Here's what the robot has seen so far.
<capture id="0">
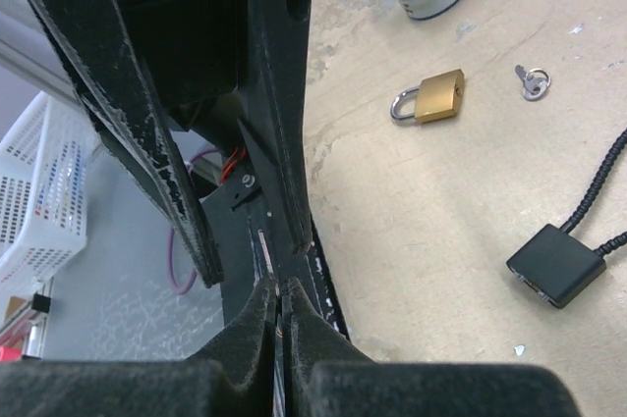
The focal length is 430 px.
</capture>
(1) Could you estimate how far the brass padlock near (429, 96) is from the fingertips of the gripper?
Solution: Distance is 23.8 centimeters.
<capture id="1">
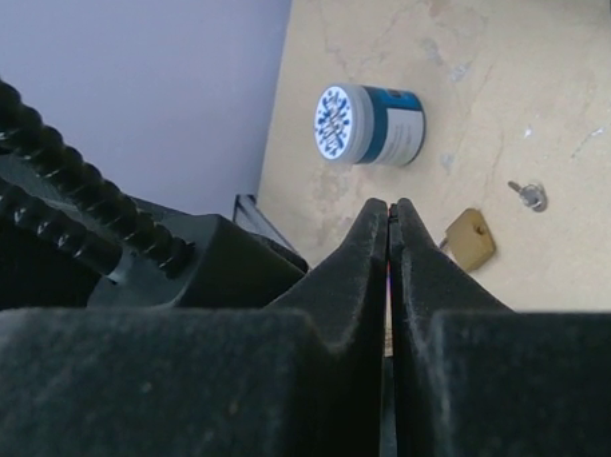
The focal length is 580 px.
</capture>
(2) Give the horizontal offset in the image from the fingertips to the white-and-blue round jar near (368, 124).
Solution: Roughly 1.7 centimeters left.
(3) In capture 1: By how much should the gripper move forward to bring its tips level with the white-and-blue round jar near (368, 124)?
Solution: Something like 21.3 centimeters.
